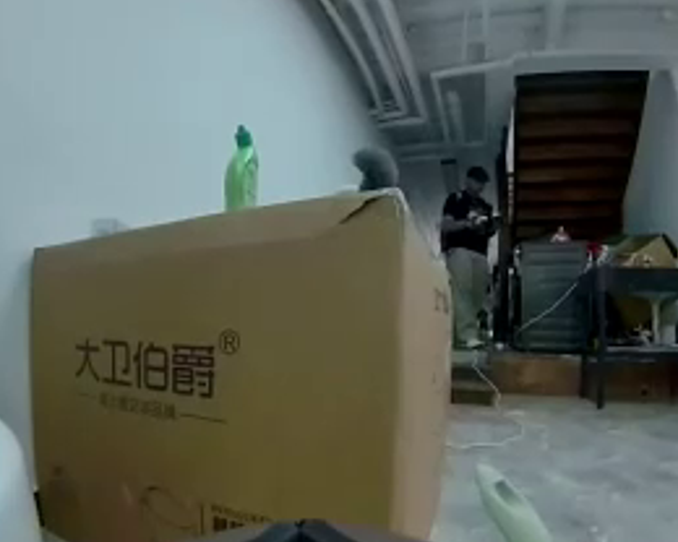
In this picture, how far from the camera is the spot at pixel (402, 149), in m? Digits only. 4.599
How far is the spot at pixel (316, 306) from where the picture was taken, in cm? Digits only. 48.5
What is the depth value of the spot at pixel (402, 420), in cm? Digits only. 45.1
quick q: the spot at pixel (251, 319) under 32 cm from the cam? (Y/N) N
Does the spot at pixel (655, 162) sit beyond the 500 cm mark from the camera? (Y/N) N
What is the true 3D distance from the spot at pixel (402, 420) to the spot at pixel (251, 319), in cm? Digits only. 23.4
